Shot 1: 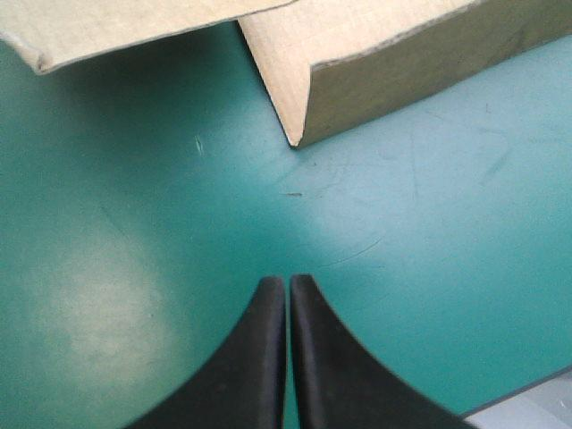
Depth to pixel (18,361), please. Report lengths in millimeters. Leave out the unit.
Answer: 202
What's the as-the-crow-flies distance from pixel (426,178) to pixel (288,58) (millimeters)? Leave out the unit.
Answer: 87
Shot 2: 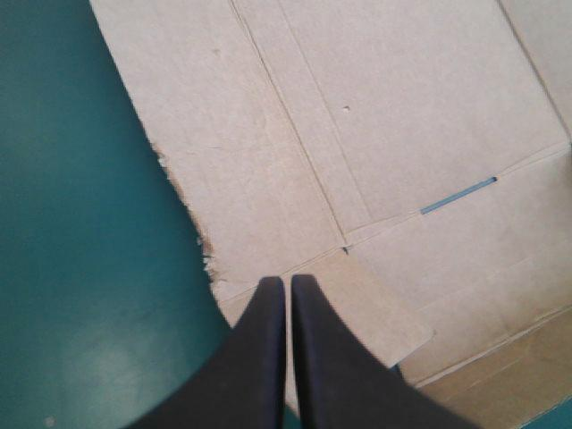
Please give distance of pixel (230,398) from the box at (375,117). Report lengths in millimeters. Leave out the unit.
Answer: 282
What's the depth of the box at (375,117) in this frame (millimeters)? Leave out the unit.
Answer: 324
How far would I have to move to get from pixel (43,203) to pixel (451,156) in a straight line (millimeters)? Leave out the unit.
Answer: 293
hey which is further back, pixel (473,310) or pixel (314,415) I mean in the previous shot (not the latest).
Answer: pixel (473,310)
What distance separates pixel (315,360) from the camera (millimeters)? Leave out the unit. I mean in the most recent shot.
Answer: 77
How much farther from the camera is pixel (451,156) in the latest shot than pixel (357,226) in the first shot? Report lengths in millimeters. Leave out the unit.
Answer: 110
